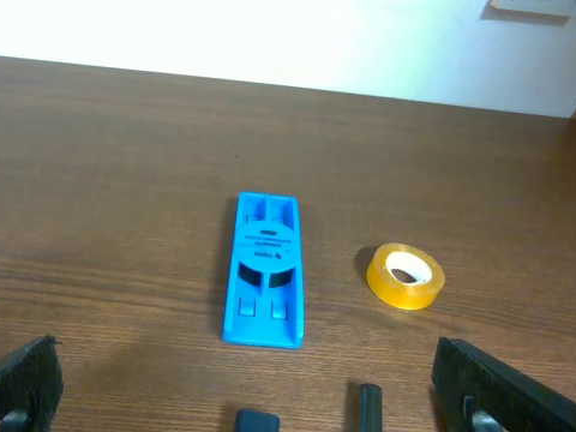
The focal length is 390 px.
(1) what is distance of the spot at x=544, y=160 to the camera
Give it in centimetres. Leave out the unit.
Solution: 54.9
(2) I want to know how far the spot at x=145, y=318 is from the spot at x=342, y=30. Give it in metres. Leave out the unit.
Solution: 0.484
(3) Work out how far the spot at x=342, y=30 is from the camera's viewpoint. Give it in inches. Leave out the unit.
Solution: 22.1
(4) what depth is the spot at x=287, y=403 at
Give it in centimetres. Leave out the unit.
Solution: 23.4
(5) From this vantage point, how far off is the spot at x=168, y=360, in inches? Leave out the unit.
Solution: 9.4
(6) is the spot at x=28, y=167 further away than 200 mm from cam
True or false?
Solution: true
